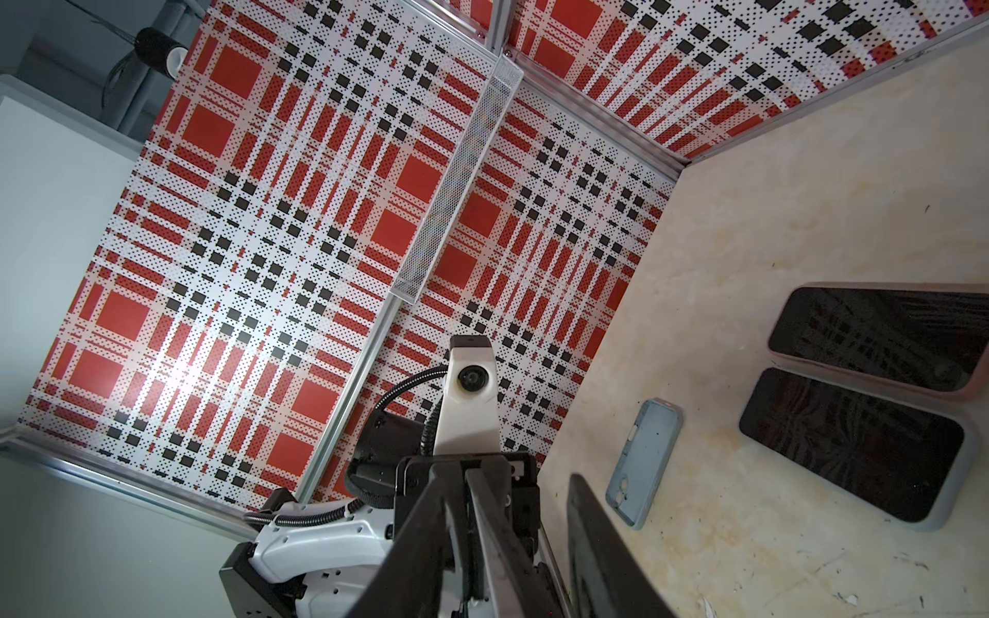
- The empty grey-blue phone case seen at (644, 461) is where the pinkish shell needs to go. Does it have to move closer to the camera or farther from the camera?
- farther
- To withdraw sideways from the pinkish shell, should the gripper move to the left or to the right?
- left
- To place the empty grey-blue phone case seen at (644, 461) at the pinkish shell, which direction across the image would it travel, left or right?
- right
- in the photo, does the pinkish shell have to go down or up to get to the empty grey-blue phone case seen at (644, 461)?
- down
